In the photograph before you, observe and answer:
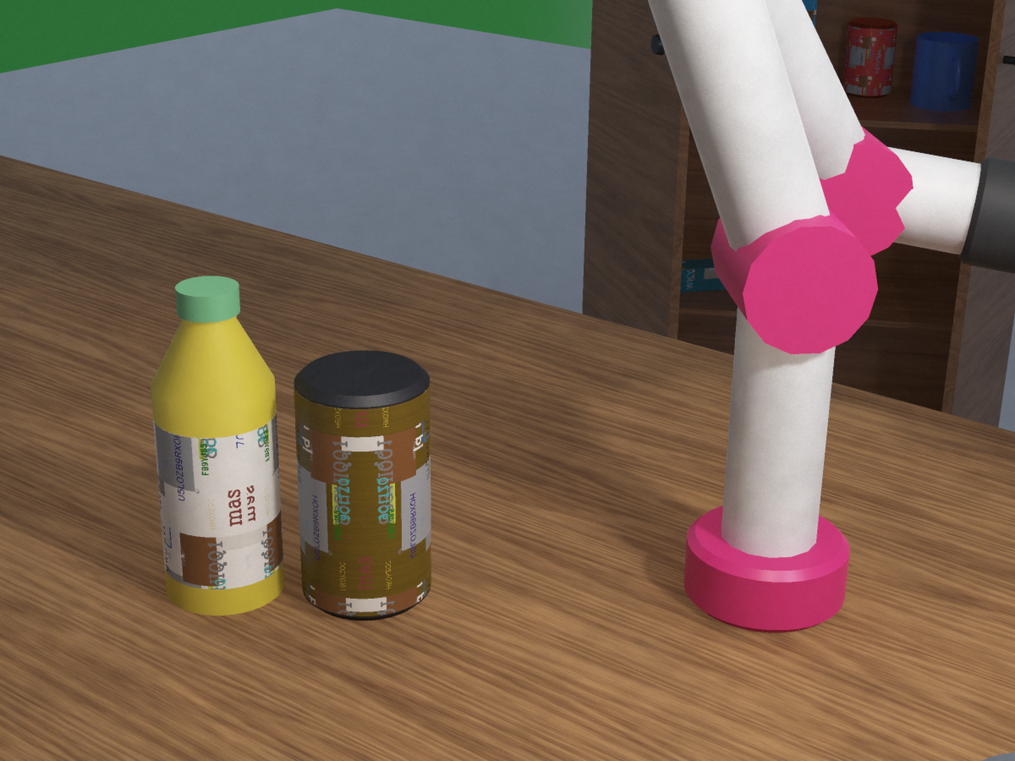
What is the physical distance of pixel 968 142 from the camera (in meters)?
2.561

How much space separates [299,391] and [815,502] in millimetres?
259

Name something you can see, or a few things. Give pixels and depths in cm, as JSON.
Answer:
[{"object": "can", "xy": [364, 483], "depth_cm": 77.3}]

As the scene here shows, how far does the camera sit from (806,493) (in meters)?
0.792

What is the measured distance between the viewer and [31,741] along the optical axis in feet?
2.332

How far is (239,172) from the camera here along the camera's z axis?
4.317 metres

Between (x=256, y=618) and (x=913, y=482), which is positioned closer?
(x=256, y=618)

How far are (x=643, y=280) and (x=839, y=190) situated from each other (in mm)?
1446

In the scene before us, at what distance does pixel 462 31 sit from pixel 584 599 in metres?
5.543

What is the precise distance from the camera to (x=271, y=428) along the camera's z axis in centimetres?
79.4

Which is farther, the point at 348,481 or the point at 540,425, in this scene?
the point at 540,425

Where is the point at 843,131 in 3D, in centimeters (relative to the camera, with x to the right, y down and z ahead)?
(16.8, -12.4, 81.0)

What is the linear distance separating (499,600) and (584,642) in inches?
2.23

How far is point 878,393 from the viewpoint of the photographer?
108.08 inches

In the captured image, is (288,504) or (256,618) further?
(288,504)

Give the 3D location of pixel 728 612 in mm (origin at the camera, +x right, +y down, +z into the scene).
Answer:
(109, 115, 801)

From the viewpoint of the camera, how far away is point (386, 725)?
72.6 cm

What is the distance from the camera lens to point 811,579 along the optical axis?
789 mm
